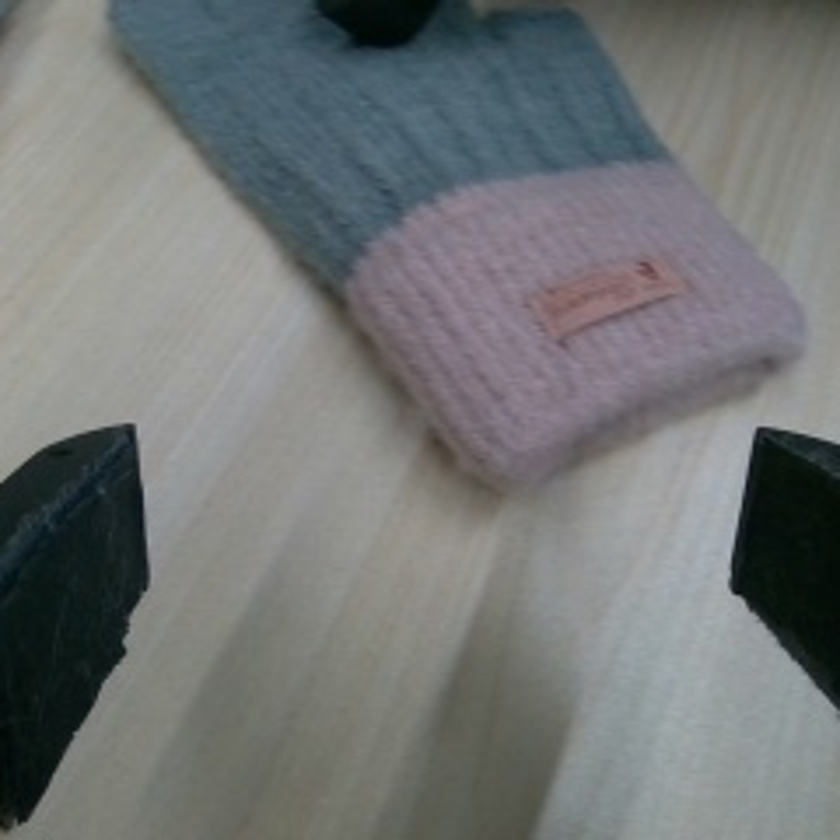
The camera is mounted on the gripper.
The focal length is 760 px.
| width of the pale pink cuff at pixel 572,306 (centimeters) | 6 |
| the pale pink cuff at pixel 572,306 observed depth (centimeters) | 14 |
